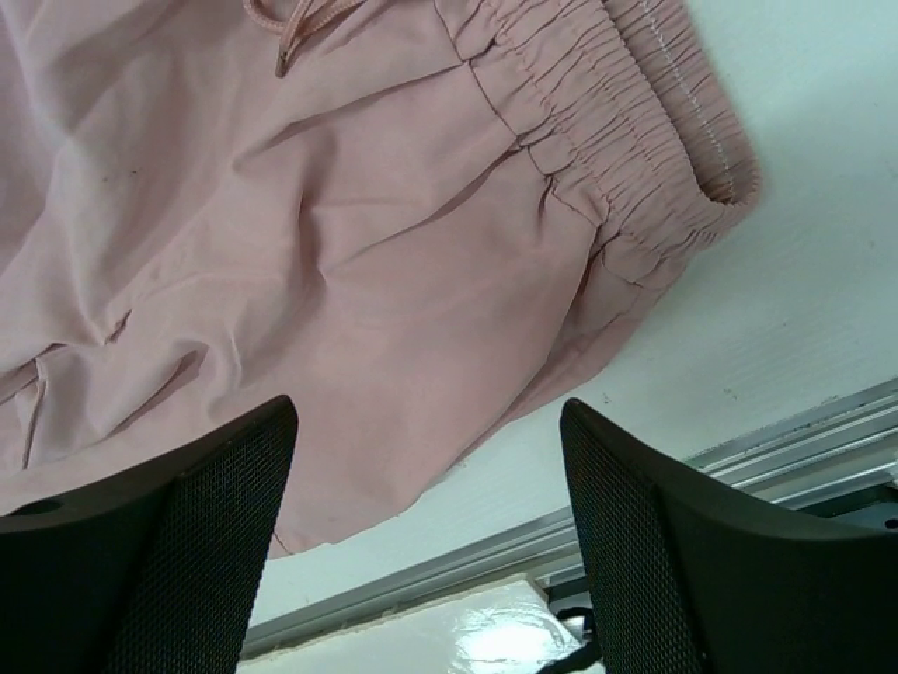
<question>Tell me the along-axis distance from the gripper's tips to the drawstring at (303, 21). Report lengths in inches.</question>
<answer>Measured along the approach axis, the fingertips are short of the drawstring at (303, 21) by 5.3 in.</answer>
<question>Which way, and how far, should the hand shift sideways to be centered on the drawstring at (303, 21) (inches)?</question>
<answer>For the fingers to line up with the drawstring at (303, 21), the hand should shift 1.9 in left.</answer>
